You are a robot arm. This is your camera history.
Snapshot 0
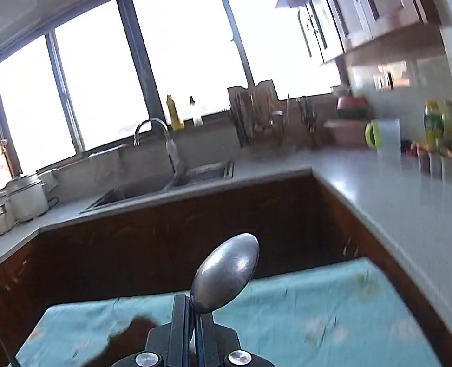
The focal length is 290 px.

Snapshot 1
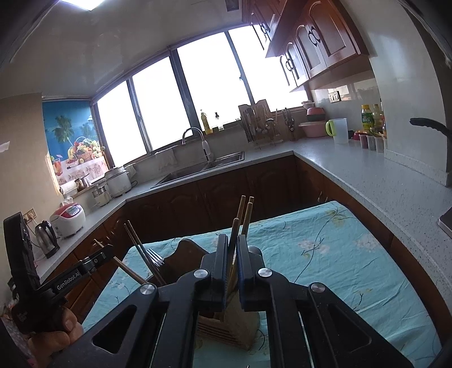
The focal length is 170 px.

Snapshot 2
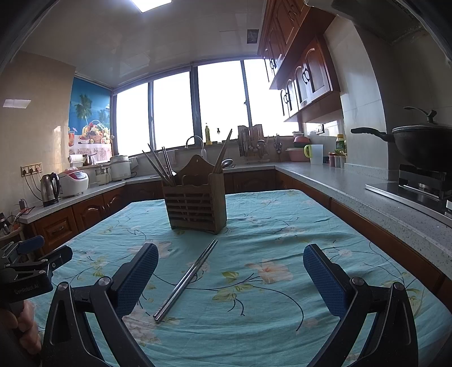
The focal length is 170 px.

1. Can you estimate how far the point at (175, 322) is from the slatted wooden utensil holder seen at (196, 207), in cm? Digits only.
27.3
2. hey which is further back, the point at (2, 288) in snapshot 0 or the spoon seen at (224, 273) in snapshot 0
point at (2, 288) in snapshot 0
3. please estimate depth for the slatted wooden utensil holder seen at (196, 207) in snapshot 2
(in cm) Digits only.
40.1
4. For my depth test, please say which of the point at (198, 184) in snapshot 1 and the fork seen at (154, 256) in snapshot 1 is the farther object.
point at (198, 184) in snapshot 1
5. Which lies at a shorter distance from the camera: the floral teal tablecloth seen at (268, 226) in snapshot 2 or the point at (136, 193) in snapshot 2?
floral teal tablecloth seen at (268, 226) in snapshot 2
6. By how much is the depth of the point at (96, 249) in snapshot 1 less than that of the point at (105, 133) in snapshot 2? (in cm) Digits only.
98.5
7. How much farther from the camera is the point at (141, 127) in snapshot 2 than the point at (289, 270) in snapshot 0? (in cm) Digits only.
78.7
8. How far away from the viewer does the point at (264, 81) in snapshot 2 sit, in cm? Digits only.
189.2
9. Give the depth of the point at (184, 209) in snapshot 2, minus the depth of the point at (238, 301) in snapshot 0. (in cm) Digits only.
-9.5
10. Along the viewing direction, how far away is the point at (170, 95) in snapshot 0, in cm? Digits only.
167.0
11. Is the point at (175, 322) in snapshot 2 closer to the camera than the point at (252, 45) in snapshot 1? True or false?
true
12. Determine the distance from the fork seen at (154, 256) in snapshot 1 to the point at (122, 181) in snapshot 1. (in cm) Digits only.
170.7
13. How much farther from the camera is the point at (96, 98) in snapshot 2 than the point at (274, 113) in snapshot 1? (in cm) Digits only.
22.0
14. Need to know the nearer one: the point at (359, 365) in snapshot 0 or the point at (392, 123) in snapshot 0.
point at (359, 365) in snapshot 0
